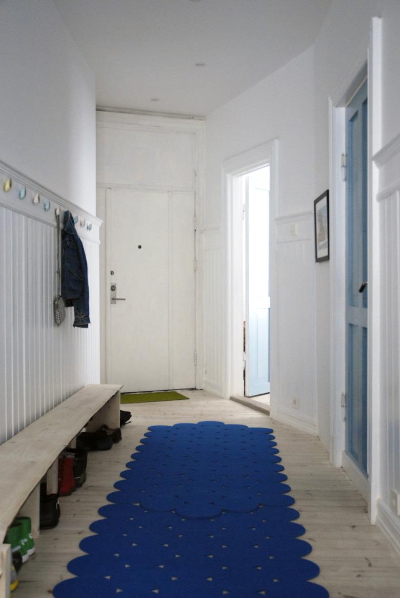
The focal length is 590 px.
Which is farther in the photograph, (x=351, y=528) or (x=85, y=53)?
(x=85, y=53)

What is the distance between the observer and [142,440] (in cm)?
420

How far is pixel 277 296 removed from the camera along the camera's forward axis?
4965 millimetres

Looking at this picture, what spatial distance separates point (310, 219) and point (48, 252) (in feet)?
6.56

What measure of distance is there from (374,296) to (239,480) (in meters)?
1.32

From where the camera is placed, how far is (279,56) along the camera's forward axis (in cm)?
475

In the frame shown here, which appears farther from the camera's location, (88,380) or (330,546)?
(88,380)

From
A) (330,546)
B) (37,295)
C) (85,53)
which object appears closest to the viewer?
(330,546)

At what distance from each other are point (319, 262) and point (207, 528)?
222 centimetres

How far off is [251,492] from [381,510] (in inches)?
28.0

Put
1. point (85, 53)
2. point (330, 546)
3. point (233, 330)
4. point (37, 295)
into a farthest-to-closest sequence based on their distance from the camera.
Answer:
1. point (233, 330)
2. point (85, 53)
3. point (37, 295)
4. point (330, 546)

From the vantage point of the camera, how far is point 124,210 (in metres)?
6.17

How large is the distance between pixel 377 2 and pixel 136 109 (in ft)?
12.3

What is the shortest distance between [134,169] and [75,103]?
1.88 metres

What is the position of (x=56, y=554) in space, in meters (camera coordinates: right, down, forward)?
(-0.59, 1.04, 2.40)

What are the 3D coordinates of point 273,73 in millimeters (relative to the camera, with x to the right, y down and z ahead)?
(638, -1953, 5094)

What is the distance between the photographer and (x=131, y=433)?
14.6 ft

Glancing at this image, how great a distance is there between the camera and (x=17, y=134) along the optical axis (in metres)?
3.07

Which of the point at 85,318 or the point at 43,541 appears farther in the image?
the point at 85,318

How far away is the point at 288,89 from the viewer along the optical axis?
4871 millimetres

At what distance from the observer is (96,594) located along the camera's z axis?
6.73 feet

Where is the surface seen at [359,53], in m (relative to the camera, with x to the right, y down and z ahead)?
(0.82, -1.27, 3.03)

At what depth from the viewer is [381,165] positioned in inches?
104
